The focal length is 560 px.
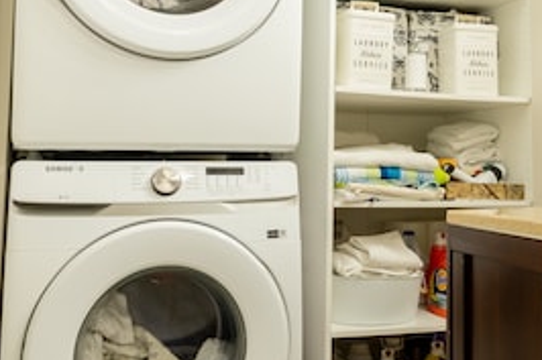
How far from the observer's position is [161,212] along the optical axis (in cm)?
125

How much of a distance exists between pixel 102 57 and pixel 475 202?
1.15 m

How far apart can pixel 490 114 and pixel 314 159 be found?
0.72m

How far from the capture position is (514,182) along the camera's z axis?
1.80 metres

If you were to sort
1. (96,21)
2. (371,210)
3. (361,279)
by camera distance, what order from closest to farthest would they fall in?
(96,21) < (361,279) < (371,210)

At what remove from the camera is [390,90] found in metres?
1.64

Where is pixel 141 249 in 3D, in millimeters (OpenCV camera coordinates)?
(-264, 137, 1213)

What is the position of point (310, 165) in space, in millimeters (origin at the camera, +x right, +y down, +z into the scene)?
(120, -48, 1648)

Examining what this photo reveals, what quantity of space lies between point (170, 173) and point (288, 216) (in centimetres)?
29

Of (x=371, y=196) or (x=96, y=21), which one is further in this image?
(x=371, y=196)

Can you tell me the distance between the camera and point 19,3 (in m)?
1.20

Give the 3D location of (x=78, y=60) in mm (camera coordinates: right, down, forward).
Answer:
(-414, -266, 1229)

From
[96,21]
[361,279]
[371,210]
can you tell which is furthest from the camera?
[371,210]

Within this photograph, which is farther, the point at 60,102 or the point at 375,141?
the point at 375,141

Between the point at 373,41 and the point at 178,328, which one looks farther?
the point at 373,41

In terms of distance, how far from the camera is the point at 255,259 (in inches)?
50.4

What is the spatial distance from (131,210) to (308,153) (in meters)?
0.60

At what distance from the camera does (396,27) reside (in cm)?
177

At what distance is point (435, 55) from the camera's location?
1800 millimetres

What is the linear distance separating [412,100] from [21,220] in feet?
3.74

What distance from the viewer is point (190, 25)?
127 centimetres

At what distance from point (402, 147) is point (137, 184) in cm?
89

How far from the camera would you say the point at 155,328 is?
139cm
